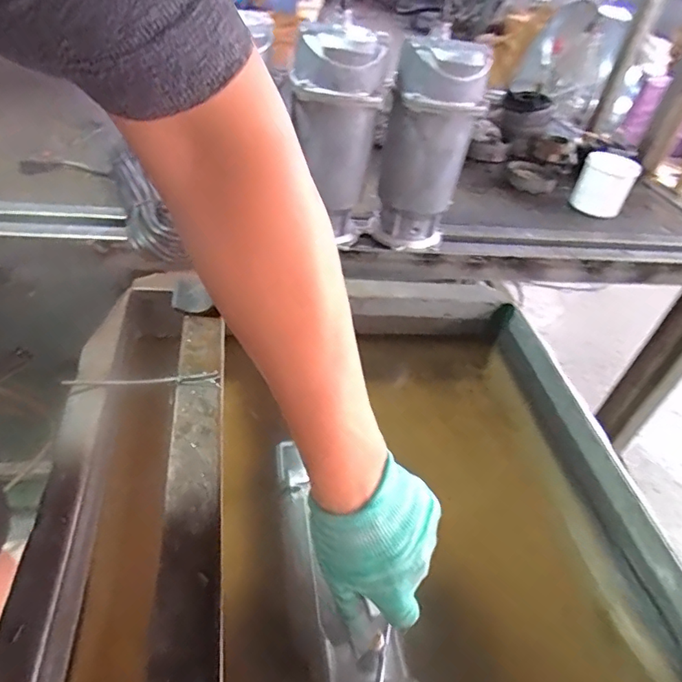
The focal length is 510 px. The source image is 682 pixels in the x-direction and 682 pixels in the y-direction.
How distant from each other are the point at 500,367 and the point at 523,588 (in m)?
0.294

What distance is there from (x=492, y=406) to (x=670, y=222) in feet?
2.517

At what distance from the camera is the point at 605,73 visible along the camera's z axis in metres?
2.224

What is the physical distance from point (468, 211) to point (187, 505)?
81.3cm

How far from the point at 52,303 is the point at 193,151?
195.0cm

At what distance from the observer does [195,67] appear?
0.255m

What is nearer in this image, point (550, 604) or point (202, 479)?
point (202, 479)

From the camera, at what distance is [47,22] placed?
0.230 m

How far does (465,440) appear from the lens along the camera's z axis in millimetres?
746

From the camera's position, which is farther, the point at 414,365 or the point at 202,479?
the point at 414,365

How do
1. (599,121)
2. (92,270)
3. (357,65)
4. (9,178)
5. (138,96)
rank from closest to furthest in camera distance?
1. (138,96)
2. (357,65)
3. (9,178)
4. (599,121)
5. (92,270)

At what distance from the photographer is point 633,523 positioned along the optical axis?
1.791 feet

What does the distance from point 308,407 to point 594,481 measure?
43.2 centimetres

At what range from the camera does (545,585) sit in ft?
2.070

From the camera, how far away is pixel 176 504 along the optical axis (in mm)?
454

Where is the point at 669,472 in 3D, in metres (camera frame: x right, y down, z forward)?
(1.056, 0.423, 1.646)

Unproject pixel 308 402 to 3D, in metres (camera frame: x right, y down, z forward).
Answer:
(-0.021, 0.040, 0.329)

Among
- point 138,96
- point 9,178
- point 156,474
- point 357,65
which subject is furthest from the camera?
point 9,178

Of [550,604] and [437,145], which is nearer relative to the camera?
[550,604]

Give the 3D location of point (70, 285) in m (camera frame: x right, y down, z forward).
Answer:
(-1.047, -0.214, 1.984)

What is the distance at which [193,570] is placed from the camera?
0.415 meters

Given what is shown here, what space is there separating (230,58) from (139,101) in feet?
0.168

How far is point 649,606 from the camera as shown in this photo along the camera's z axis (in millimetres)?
522
